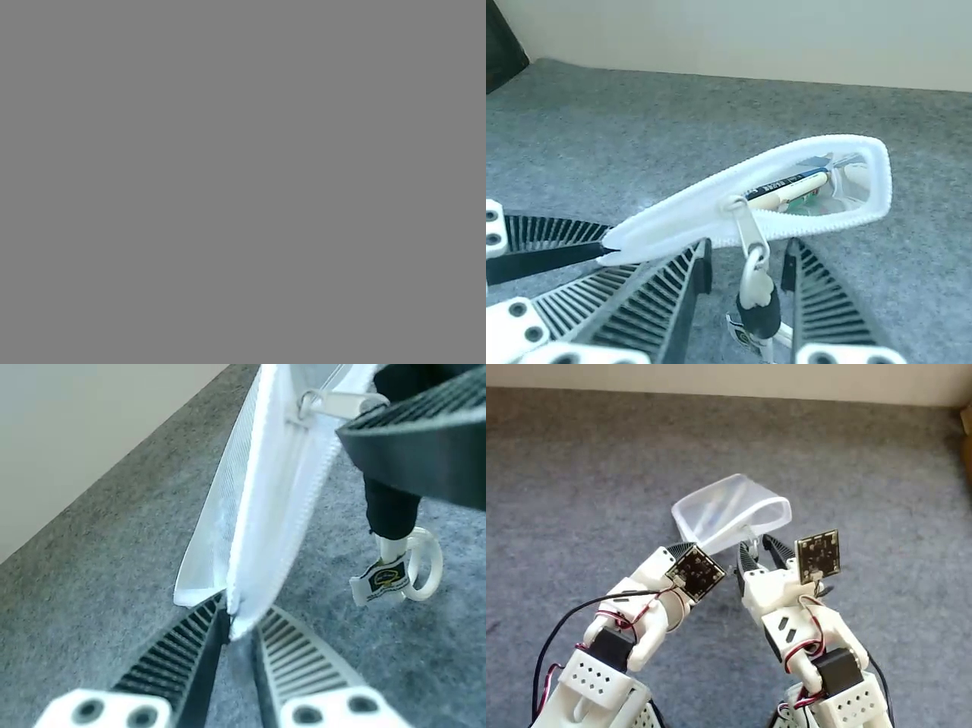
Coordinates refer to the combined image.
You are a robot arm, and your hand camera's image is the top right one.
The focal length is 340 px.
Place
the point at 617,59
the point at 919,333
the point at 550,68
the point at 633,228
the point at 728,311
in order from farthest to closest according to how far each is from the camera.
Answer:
the point at 550,68
the point at 617,59
the point at 728,311
the point at 919,333
the point at 633,228

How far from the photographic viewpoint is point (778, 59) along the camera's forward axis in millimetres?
465

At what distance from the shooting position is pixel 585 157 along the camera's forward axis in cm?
42.6

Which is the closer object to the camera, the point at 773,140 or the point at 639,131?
the point at 773,140

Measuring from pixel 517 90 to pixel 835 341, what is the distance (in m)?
0.694

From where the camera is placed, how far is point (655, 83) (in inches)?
21.10

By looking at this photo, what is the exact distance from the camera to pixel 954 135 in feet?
1.154

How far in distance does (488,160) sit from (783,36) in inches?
16.64

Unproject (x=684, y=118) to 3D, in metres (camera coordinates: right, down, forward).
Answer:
(-0.071, -0.084, 0.453)

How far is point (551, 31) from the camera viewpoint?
600 millimetres

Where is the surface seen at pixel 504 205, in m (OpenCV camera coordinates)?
(-0.262, 0.027, 0.386)

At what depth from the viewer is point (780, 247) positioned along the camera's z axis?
0.290 meters

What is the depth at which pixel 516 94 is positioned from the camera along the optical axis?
0.590 m

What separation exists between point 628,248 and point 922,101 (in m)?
0.381

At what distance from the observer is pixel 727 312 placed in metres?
0.257

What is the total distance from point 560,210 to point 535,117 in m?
0.234

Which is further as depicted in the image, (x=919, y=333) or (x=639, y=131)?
(x=639, y=131)
